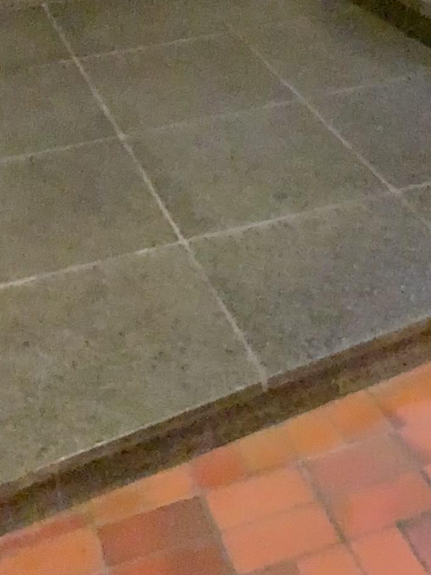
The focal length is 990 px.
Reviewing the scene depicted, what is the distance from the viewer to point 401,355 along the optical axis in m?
2.06

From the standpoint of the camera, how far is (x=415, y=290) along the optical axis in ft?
6.87

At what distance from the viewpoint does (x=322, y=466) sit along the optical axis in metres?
1.92

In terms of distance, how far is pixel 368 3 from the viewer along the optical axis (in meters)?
3.36

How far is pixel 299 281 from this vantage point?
84.4 inches

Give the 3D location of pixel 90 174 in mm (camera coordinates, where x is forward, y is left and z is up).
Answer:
(2592, 326, 296)

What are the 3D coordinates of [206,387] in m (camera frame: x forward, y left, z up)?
(1.90, 0.02, -0.19)

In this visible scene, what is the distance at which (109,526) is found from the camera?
72.1 inches

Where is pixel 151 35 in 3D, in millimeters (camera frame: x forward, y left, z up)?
(3340, 218, 856)

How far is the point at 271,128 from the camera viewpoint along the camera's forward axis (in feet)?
8.98

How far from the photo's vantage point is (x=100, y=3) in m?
3.59

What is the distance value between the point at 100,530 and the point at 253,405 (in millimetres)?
374

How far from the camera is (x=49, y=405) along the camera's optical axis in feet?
6.16
